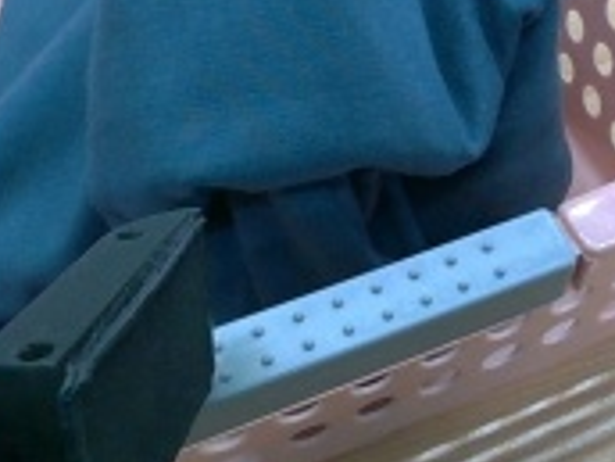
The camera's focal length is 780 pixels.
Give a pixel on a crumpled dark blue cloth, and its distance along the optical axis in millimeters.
column 277, row 8, 128 millimeters
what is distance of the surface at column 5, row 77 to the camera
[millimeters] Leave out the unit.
237
